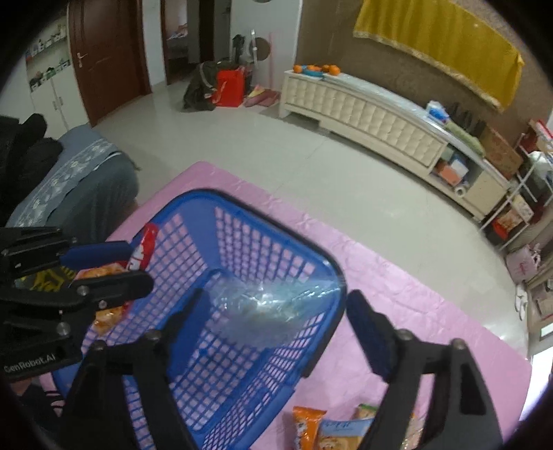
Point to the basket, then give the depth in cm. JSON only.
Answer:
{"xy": [259, 233], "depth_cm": 17.8}

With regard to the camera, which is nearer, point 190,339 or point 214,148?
point 190,339

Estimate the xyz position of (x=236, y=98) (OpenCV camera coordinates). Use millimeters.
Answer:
(-326, -1109, 1390)

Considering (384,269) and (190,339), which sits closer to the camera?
(190,339)

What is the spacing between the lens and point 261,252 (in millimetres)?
194

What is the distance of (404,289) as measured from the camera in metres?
0.278

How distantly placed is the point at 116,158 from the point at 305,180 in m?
0.830

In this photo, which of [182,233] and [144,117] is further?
[144,117]

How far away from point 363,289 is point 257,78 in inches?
74.27

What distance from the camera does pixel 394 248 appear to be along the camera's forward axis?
83.2cm

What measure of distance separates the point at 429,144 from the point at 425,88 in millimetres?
458

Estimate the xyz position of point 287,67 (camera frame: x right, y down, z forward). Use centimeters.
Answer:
(7.8, -135.6, 128.1)

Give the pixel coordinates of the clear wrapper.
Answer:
(263, 305)

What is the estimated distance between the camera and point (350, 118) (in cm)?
109.6

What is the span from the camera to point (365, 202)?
3.157 feet

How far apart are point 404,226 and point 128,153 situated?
1.728 meters

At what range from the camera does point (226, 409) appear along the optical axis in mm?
172

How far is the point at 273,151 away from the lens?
112.4 cm

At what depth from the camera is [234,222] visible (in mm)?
189
